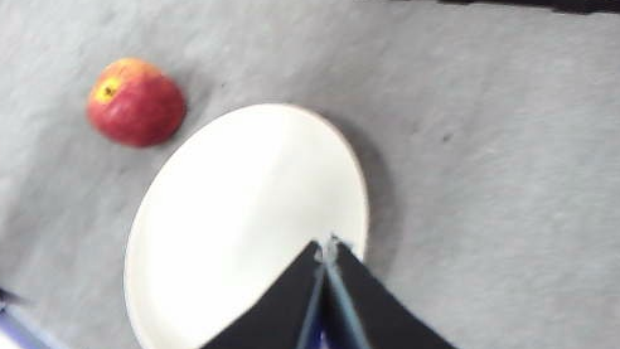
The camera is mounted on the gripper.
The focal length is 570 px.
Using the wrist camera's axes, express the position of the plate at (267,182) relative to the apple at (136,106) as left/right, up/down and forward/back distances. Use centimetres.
right by 10.8, down by 6.0, back by 2.4
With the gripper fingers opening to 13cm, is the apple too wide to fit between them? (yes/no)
no
